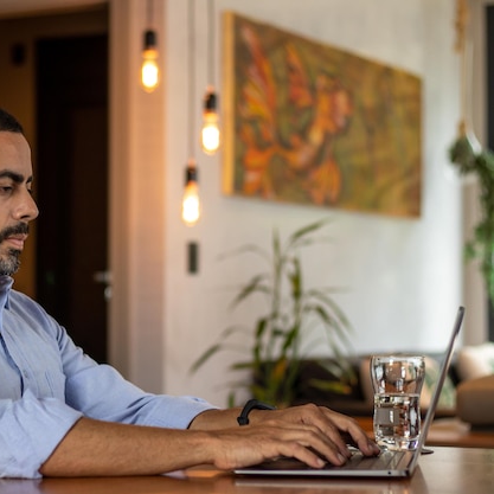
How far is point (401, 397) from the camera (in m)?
1.918
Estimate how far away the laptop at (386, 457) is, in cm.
165.7
